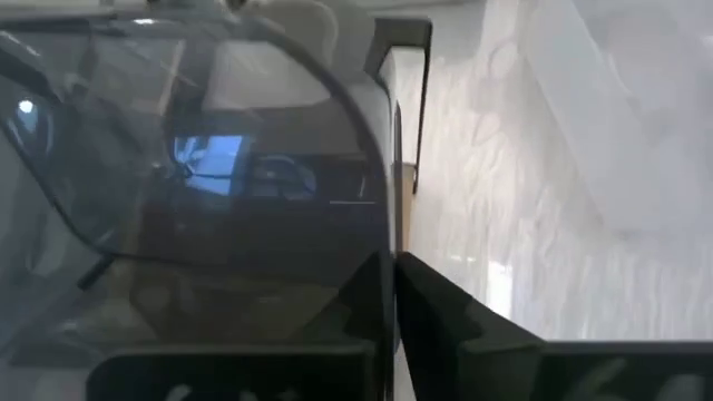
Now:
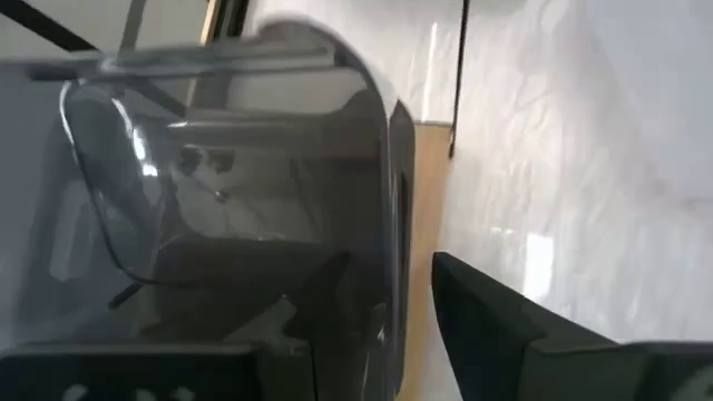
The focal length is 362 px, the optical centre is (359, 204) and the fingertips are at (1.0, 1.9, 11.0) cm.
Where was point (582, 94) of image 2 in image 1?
[530, 135]
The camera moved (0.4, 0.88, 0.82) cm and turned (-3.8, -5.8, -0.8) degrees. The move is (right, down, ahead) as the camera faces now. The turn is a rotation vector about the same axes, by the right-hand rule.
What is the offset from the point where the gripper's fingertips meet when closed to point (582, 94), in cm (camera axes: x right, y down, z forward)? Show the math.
In image 1: (530, 135)
Lens distortion: small, but the parallax is too slight for a reliable depth
Depth: about 25.8 cm
Right of the camera: about 16.1 cm
Down from the camera: about -7.9 cm
Offset = (right, down, depth) - fingertips = (16.1, -7.9, 25.8) - (1.0, 1.9, 11.0) = (15.1, -9.8, 14.8) cm
If I closed now, would that point be between the fingertips? no
